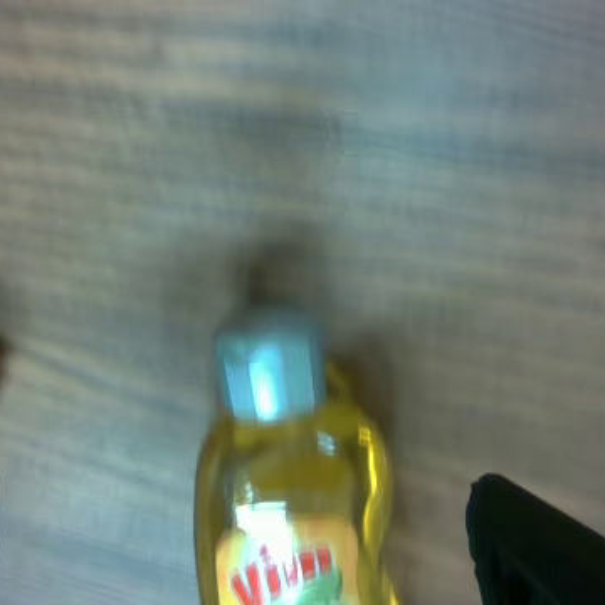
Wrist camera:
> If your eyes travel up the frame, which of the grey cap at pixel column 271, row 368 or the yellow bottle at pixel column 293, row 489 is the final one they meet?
the grey cap
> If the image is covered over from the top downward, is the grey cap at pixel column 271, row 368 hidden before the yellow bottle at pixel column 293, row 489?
yes
